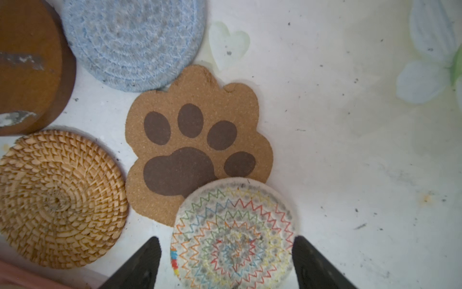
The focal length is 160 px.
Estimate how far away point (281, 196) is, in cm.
12.5
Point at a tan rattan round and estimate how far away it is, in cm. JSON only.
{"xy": [63, 201], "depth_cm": 13.0}
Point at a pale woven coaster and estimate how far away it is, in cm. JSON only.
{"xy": [233, 237], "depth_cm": 12.7}
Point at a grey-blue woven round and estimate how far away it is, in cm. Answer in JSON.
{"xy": [135, 41], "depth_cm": 12.1}
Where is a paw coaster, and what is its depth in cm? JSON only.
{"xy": [195, 140], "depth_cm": 12.8}
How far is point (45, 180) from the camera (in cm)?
12.9
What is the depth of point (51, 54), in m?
0.116
